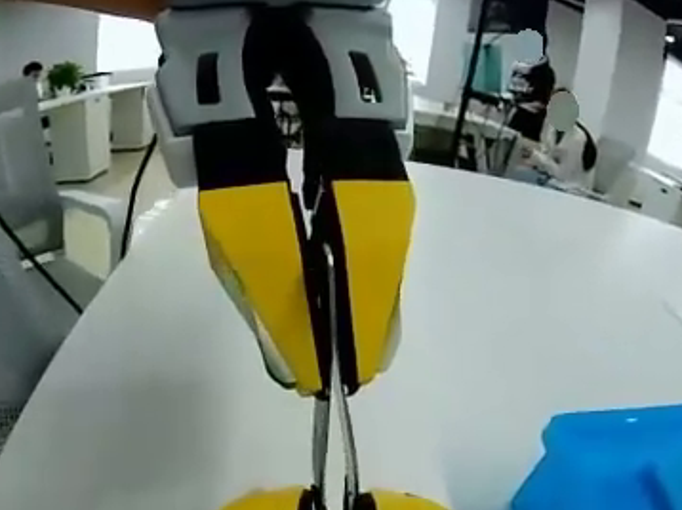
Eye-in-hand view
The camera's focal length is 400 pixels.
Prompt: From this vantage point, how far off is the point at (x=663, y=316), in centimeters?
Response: Roughly 33.7 cm from the viewpoint.

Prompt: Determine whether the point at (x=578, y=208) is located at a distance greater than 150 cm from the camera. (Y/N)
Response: N

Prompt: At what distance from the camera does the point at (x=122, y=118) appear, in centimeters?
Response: That's 347.8 cm.

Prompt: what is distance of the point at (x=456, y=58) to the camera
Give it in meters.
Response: 3.841 m from the camera.

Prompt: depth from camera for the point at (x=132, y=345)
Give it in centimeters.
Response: Roughly 21.4 cm.

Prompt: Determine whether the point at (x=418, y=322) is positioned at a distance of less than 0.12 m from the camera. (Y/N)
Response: N

